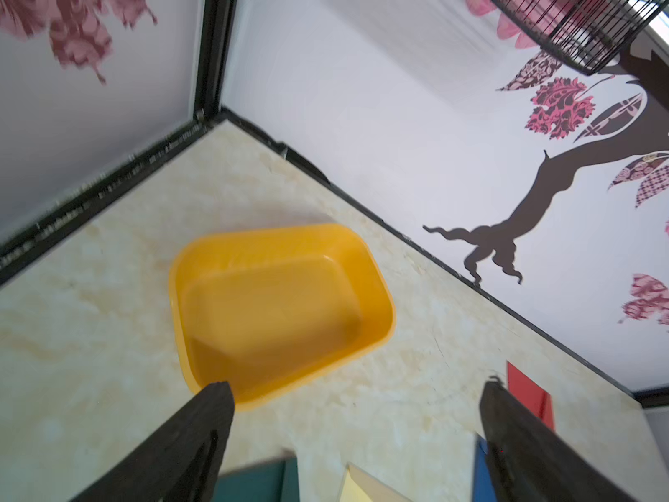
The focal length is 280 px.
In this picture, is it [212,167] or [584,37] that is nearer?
[584,37]

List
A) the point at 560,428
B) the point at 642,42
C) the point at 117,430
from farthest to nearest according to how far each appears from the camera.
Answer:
the point at 560,428
the point at 642,42
the point at 117,430

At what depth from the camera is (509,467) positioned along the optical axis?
0.257ft

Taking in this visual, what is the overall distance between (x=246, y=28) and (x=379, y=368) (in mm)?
512

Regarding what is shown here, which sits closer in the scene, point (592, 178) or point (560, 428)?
point (592, 178)

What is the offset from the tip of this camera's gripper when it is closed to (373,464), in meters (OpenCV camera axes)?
(0.039, 0.178, 0.227)

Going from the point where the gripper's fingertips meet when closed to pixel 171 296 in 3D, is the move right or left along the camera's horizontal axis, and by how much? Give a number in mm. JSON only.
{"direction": "left", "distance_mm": 147}

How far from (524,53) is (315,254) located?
15.12 inches

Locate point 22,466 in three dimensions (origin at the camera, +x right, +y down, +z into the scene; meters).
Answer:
(-0.223, 0.144, 0.221)

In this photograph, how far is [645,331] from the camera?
58.7 cm

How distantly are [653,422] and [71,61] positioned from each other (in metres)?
1.250

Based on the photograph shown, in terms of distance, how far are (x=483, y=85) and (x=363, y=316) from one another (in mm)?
357

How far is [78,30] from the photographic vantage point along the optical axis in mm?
268

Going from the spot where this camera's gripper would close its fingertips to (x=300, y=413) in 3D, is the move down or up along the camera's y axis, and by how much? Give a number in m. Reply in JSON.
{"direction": "down", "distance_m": 0.119}

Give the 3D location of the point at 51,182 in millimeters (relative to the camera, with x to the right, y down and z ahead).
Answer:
(-315, -73, 330)

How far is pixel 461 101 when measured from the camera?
410 millimetres

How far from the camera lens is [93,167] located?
0.365 m

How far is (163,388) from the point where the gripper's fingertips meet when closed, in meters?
0.253

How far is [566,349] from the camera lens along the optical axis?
0.662 meters

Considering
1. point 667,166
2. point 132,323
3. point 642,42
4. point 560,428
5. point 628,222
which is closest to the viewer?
point 132,323

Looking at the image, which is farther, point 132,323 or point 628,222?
point 628,222

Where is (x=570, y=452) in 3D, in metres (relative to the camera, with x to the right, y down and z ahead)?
(0.055, 0.044, 0.063)

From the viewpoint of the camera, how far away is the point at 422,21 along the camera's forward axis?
14.29 inches

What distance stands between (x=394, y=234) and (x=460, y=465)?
35.7 cm

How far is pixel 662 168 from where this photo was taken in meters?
0.391

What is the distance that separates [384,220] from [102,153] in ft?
1.488

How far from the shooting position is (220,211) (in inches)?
15.59
